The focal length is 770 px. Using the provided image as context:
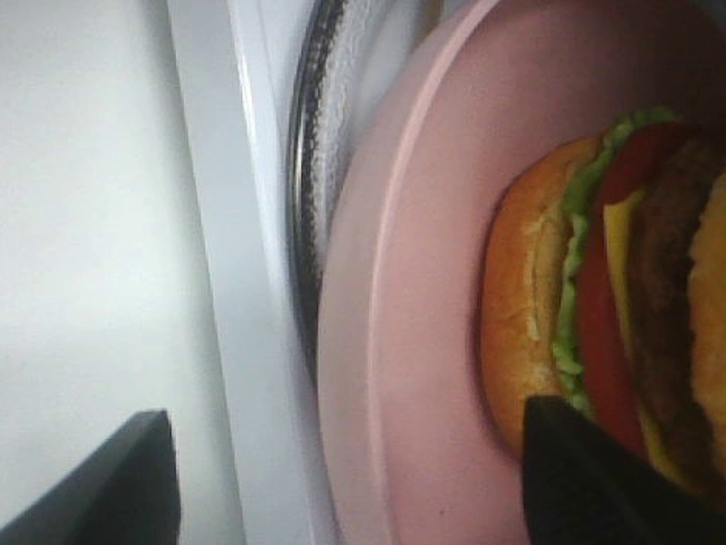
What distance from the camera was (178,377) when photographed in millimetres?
208

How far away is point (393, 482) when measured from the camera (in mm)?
181

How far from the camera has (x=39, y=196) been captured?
7.30 inches

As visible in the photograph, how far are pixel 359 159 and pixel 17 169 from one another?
0.083 metres

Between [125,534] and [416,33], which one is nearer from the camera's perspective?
[125,534]

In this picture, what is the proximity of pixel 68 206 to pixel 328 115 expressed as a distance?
0.070m

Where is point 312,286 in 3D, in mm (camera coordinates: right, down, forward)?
(-11, 3, 172)

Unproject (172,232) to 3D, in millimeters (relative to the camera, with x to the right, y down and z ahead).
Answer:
(-52, -11, 208)

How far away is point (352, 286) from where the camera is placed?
153mm

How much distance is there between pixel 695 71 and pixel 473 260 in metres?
0.103

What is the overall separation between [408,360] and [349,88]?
6.7 cm

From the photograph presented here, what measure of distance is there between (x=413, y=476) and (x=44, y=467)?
0.289 ft

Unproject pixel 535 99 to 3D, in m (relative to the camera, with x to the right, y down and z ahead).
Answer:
(0.048, -0.049, 0.218)

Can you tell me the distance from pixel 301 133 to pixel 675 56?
0.133 metres

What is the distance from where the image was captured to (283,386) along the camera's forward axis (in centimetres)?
17.2

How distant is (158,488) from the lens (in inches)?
4.24

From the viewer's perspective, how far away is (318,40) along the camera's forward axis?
17.5 centimetres

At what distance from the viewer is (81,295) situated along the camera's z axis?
0.191 metres

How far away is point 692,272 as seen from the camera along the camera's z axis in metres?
0.164

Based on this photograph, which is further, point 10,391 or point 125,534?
point 10,391

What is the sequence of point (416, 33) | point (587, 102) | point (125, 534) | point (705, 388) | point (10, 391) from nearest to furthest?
point (125, 534), point (705, 388), point (10, 391), point (416, 33), point (587, 102)

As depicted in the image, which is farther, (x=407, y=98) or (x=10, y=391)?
(x=10, y=391)

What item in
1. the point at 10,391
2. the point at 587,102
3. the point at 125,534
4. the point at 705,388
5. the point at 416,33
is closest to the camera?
the point at 125,534
